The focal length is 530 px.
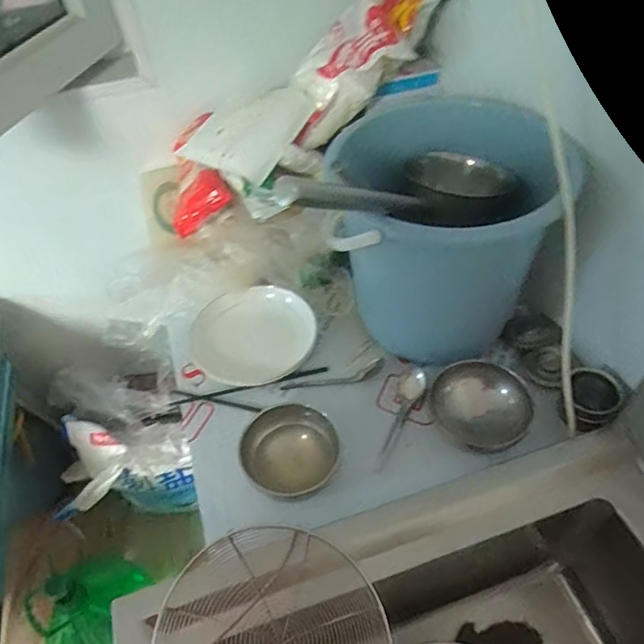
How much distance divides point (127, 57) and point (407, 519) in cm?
102.1

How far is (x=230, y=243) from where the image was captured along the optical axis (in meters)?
0.914

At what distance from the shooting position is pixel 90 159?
1.170 metres

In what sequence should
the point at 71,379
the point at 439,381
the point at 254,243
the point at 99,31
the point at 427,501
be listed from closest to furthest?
the point at 427,501, the point at 439,381, the point at 254,243, the point at 99,31, the point at 71,379

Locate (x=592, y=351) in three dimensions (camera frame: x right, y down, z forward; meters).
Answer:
(0.388, 0.042, 0.763)

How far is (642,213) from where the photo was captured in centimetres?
68.9

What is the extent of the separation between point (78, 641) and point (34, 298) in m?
0.830

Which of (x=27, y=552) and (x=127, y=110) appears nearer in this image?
(x=127, y=110)

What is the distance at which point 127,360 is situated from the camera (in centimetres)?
145.4

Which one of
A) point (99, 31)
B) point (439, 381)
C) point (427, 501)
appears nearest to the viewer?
point (427, 501)

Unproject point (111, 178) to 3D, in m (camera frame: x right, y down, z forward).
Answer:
(-0.493, -0.336, 1.243)

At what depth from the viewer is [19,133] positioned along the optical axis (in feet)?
3.323

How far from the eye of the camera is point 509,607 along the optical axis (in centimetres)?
79.8

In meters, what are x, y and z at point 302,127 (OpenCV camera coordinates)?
(-0.033, -0.328, 0.897)

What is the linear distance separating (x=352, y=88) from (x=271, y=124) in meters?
0.147

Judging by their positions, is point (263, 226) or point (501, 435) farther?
point (263, 226)

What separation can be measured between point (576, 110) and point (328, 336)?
1.605 feet

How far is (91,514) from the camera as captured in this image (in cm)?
145.7

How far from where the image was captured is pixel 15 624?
3.987 ft

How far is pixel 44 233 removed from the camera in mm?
1278

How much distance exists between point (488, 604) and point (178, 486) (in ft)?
2.681

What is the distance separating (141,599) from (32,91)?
32.50 inches

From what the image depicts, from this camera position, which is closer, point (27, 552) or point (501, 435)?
point (501, 435)
